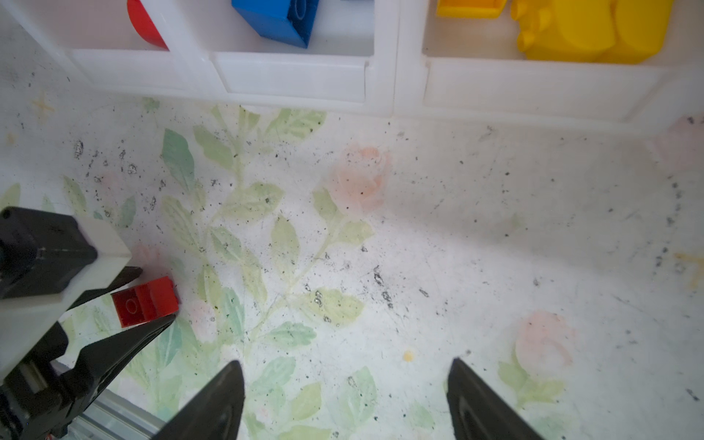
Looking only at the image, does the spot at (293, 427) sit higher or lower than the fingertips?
lower
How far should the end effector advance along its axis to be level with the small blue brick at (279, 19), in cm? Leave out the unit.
11.8
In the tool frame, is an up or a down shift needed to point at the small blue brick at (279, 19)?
up
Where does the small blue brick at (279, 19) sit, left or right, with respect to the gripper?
left
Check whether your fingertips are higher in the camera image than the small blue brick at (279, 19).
no
